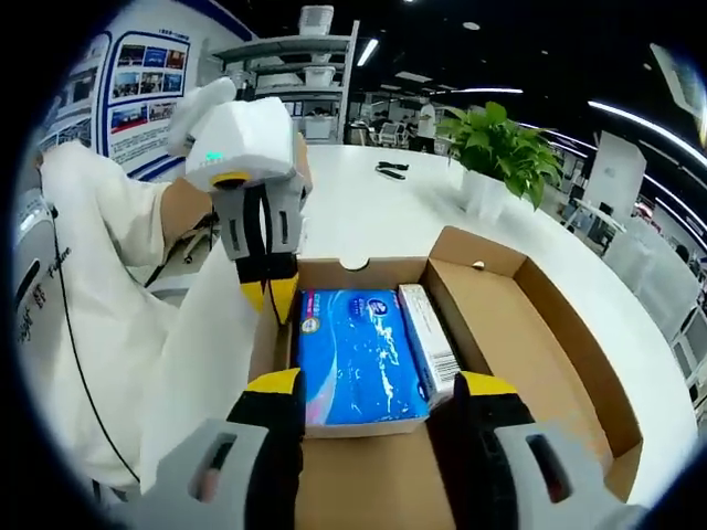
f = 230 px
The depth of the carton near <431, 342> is 18 cm.
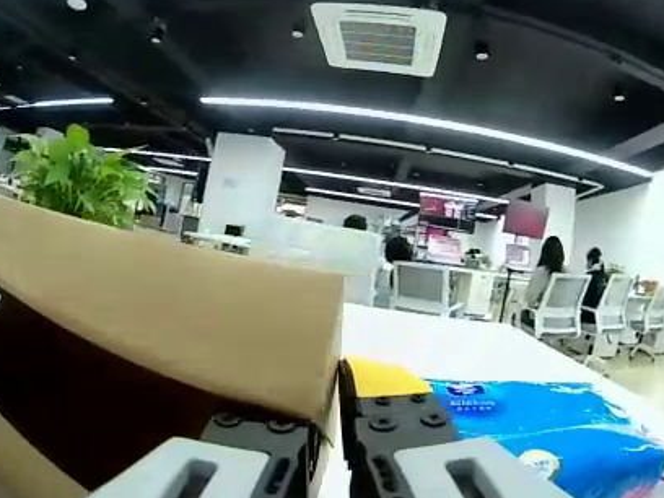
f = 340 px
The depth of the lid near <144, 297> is 9 cm.
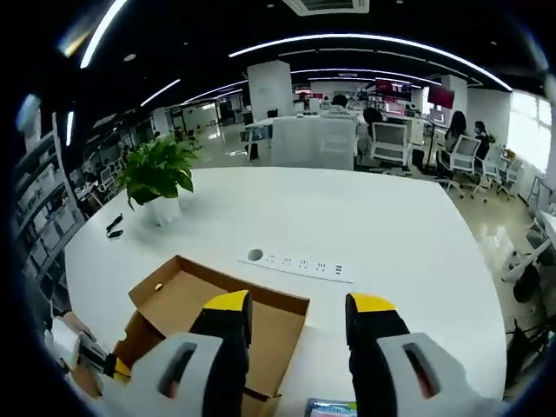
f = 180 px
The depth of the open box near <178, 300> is 27 cm.
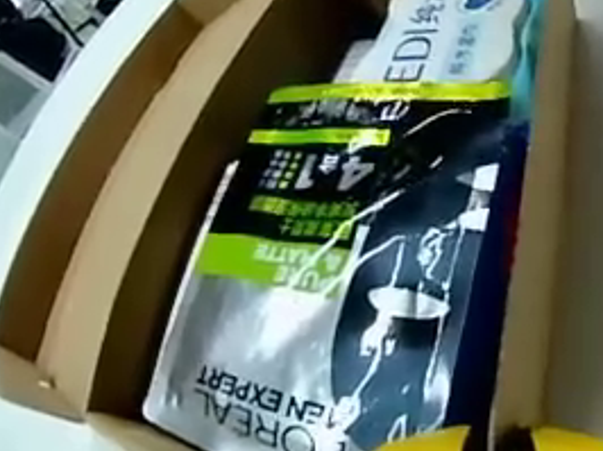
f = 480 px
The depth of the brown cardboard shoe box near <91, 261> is 25 cm.
